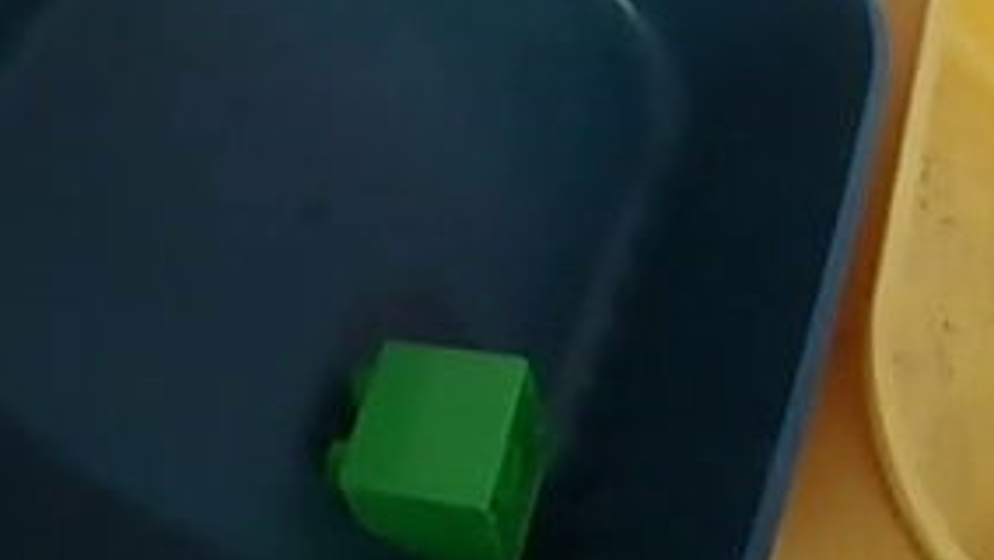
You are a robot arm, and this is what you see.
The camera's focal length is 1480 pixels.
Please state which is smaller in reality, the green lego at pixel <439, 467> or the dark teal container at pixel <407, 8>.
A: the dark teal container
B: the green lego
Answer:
B
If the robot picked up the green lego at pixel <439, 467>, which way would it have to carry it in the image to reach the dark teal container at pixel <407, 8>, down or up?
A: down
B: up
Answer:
B
